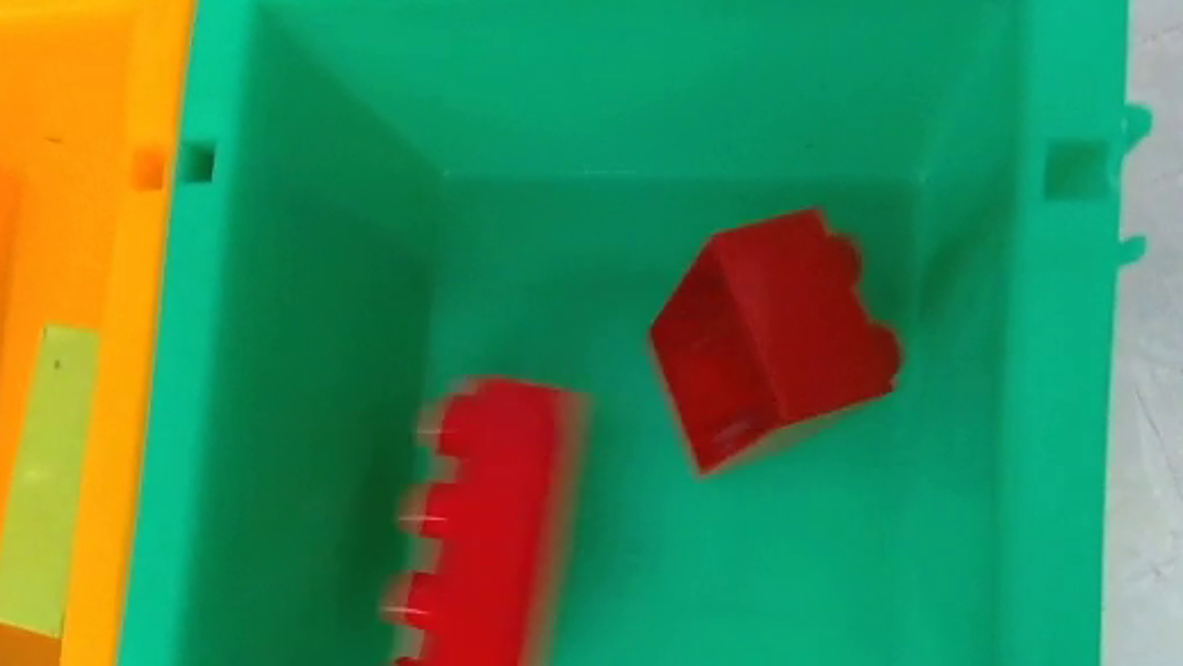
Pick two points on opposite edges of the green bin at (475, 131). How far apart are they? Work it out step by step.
Actual span ≈ 11.9 cm
Edges: (153, 402), (1106, 402)
Apparent span = 1106 - 153 = 953 px
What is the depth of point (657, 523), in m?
0.180
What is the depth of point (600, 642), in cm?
18.2
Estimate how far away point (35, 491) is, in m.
0.186
